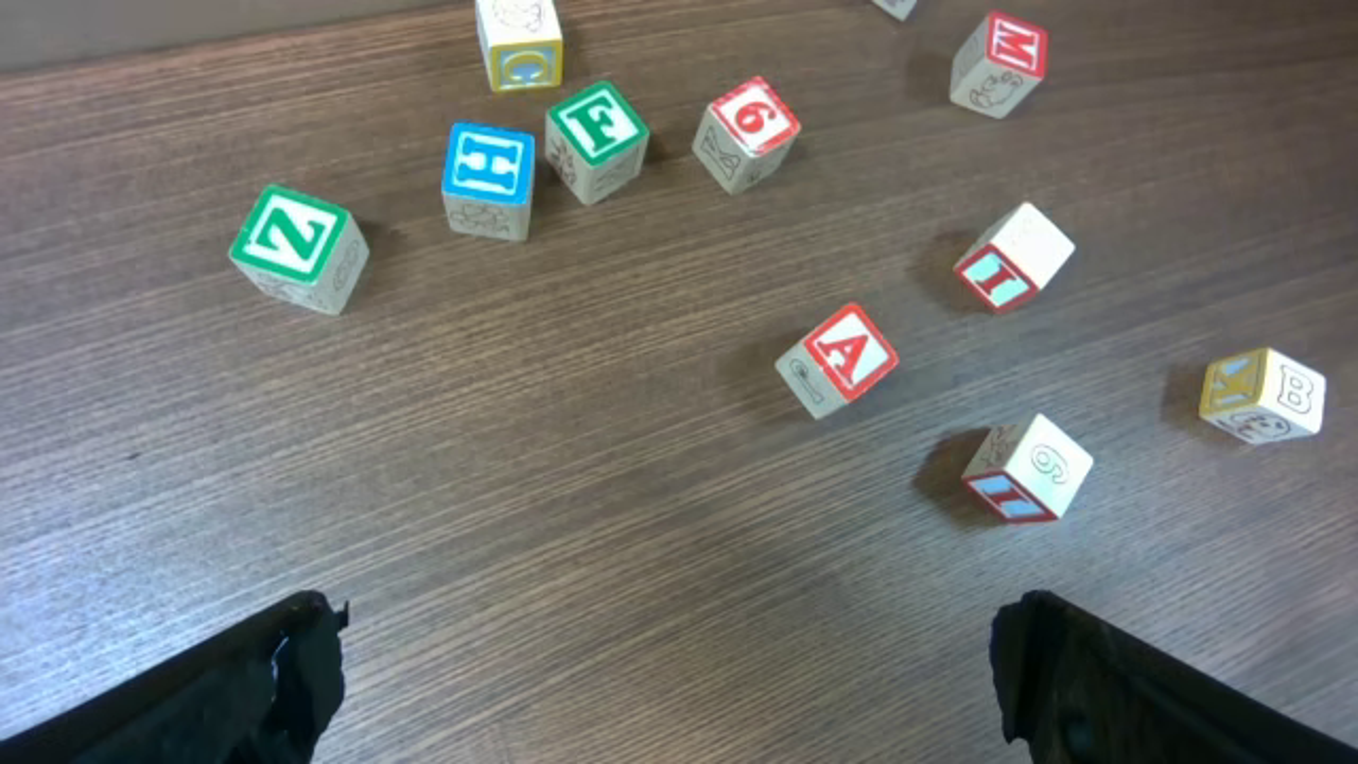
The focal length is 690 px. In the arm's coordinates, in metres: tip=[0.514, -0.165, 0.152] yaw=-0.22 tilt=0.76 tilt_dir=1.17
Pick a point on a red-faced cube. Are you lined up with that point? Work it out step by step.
Red-faced cube: pixel (841, 359)
Where the gripper would land if it went straight down: (599, 603)
Error right in the image ~ 0.083 m
Error up in the image ~ 0.087 m
Image right, in the arm's axes = (cos(yaw), sin(yaw)) = (cos(-0.22), sin(-0.22)) = (0.976, -0.218)
Image up, in the arm's axes = (-sin(yaw), cos(yaw)) = (0.218, 0.976)
Move = error right * image right + error up * image up = 0.083 * (0.976, -0.218) + 0.087 * (0.218, 0.976) = (0.100, 0.067) m
Goal = tip + move = (0.514, -0.165) + (0.100, 0.067) = (0.614, -0.098) m
Distance to move = sqrt(0.100**2 + 0.067**2) = 0.120 m
Lined up (within 0.02 m)? 0.120 >= 0.02, so no
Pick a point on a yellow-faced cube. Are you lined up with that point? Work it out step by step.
Yellow-faced cube: pixel (1261, 391)
Where the gripper would land if it went straight down: (599, 603)
Error right in the image ~ 0.274 m
Error up in the image ~ 0.088 m
Image right, in the arm's axes = (cos(yaw), sin(yaw)) = (cos(-0.22), sin(-0.22)) = (0.976, -0.218)
Image up, in the arm's axes = (-sin(yaw), cos(yaw)) = (0.218, 0.976)
Move = error right * image right + error up * image up = 0.274 * (0.976, -0.218) + 0.088 * (0.218, 0.976) = (0.287, 0.026) m
Goal = tip + move = (0.514, -0.165) + (0.287, 0.026) = (0.801, -0.139) m
Distance to move = sqrt(0.287**2 + 0.026**2) = 0.288 m
Lined up (within 0.02 m)? 0.288 >= 0.02, so no
